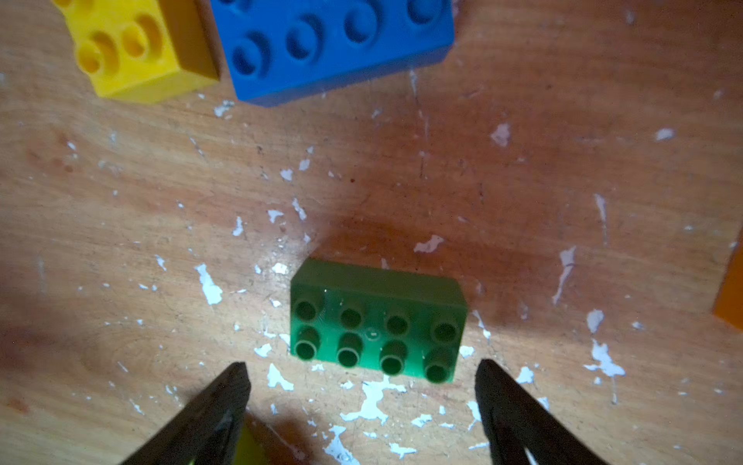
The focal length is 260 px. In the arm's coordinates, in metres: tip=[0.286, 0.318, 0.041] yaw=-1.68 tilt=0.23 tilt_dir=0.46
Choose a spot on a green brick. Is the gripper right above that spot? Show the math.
Green brick: pixel (375, 318)
Spot straight below the gripper: (367, 368)
Error right in the image ≈ 0.003 m
Error up in the image ≈ 0.019 m
Image right, in the arm's axes = (cos(yaw), sin(yaw)) = (cos(-1.68), sin(-1.68)) = (-0.109, -0.994)
Image up, in the arm's axes = (-sin(yaw), cos(yaw)) = (0.994, -0.109)
Move = error right · image right + error up · image up = 0.003 · (-0.109, -0.994) + 0.019 · (0.994, -0.109) = (0.019, -0.005) m
Goal = tip + move = (0.286, 0.318) + (0.019, -0.005) = (0.305, 0.313) m
Distance to move = √(0.019² + (-0.005)²) = 0.01965 m
Lined up (within 0.02 m)? 0.01965 < 0.02, so yes
